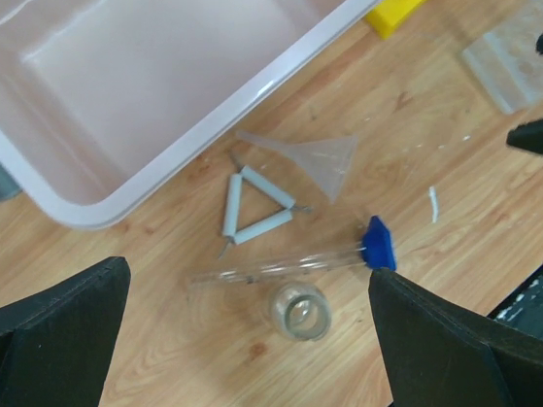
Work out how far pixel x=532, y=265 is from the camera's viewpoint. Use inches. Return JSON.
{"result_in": 15.9}
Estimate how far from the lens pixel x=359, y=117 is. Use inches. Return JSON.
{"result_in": 15.6}
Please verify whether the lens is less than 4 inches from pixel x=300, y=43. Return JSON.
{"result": false}
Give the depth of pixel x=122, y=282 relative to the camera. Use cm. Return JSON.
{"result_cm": 14.3}
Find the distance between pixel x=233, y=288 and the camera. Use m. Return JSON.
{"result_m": 0.366}
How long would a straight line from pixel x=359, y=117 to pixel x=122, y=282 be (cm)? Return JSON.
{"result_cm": 30.5}
